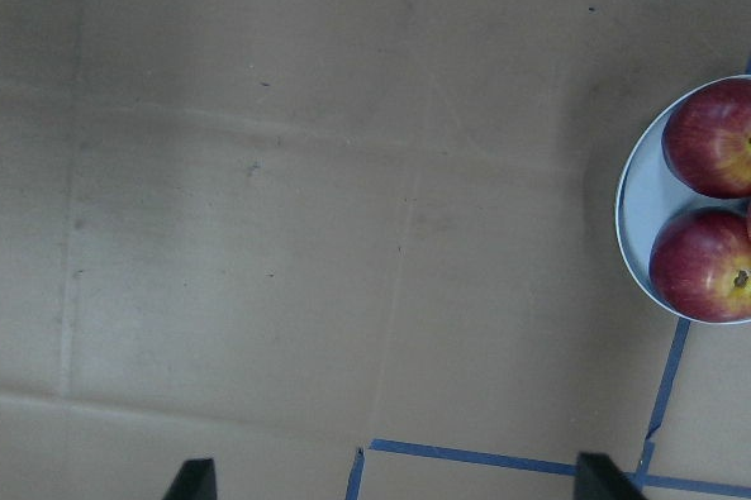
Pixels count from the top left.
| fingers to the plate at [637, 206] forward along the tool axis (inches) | 11.5 |
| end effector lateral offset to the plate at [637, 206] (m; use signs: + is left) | -0.203 |
